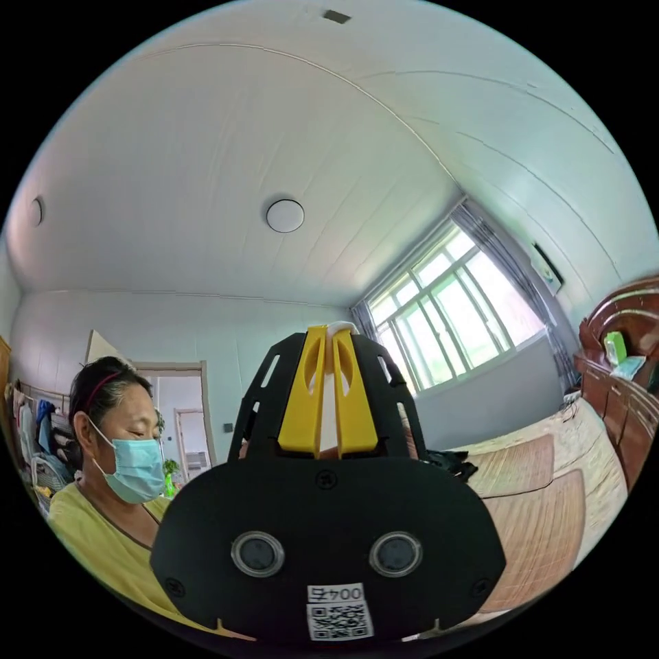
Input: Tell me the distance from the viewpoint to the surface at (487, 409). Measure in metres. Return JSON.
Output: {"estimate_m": 1.72}
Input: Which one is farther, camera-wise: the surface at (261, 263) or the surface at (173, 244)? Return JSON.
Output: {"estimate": "surface at (261, 263)"}
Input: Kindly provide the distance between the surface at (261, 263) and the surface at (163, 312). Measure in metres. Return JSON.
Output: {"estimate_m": 1.58}
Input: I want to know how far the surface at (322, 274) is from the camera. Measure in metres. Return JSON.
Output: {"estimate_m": 2.65}
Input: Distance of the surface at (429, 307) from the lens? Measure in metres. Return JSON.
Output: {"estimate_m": 2.62}
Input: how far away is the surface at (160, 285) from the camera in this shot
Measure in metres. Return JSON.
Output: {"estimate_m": 1.97}
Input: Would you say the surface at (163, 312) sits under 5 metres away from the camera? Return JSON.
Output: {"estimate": true}
